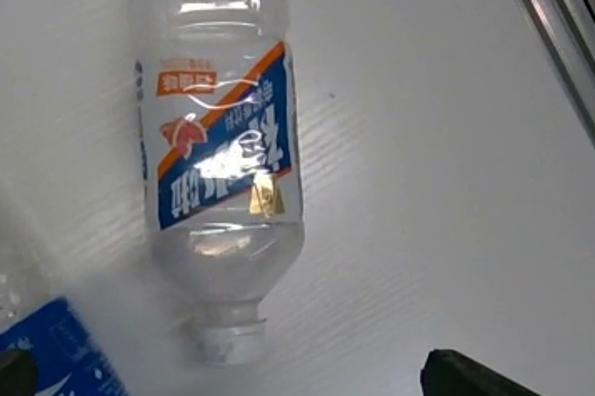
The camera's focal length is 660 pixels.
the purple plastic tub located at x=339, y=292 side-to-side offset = no purple plastic tub visible
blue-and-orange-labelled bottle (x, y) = x=210, y=108
